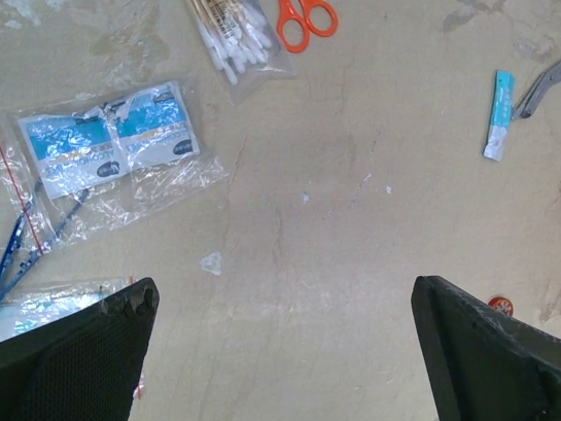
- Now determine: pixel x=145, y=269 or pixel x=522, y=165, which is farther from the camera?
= pixel x=522, y=165
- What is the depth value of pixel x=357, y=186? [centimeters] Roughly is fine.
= 35
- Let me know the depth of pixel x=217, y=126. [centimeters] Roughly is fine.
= 32
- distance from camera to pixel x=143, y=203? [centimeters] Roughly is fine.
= 31
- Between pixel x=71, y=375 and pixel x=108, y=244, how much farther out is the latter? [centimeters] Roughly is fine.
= 21
